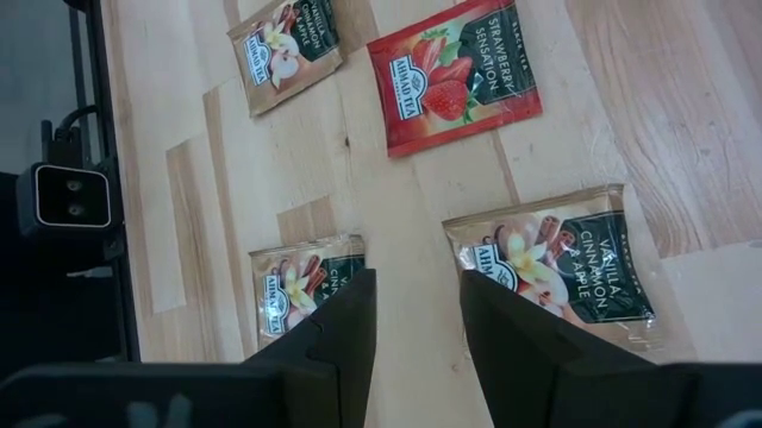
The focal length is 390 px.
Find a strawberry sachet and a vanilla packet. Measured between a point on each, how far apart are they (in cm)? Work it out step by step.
Strawberry sachet: at (450, 64), depth ≈ 18.8 cm
Vanilla packet: at (283, 39), depth ≈ 23.4 cm
Difference in the image plane ≈ 9.9 cm
Depth difference = 23.4 - 18.8 = 4.6 cm
Straight-line distance = sqrt(difference in the image plane^2 + depth difference^2) = sqrt(9.9^2 + 4.6^2) = 10.9 cm
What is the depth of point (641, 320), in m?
0.149
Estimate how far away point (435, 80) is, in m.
0.190
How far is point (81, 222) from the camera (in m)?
0.264
